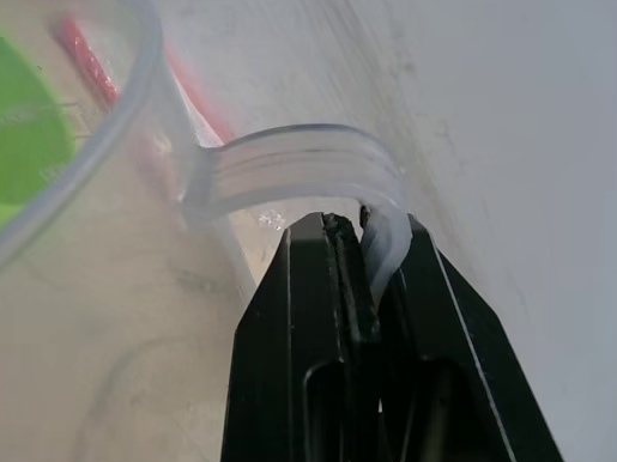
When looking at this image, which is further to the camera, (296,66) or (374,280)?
(296,66)

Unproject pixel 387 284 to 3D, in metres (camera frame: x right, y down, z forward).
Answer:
(0.012, 0.008, 0.073)

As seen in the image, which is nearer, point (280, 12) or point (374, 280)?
point (374, 280)

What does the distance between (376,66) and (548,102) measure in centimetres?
19.3

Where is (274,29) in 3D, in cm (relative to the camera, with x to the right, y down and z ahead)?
(-3.9, -23.3, 54.8)

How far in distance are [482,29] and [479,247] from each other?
0.857 ft

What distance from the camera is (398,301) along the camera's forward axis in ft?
0.229

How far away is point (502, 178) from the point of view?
1.856 feet

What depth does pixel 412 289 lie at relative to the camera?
0.230ft

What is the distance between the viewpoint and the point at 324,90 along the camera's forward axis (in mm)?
573

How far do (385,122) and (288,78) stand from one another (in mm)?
129

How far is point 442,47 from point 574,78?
0.140 m

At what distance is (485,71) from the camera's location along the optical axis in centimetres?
52.0

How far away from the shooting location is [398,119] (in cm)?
57.4

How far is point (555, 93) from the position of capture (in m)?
0.504

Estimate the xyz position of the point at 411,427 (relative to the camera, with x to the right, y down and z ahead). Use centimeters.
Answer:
(1.5, 2.9, 6.7)

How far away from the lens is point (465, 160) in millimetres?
570

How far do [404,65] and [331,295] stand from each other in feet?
1.729

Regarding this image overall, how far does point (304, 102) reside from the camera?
0.577m

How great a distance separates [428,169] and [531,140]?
0.395ft

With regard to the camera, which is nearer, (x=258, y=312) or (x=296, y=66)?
(x=258, y=312)
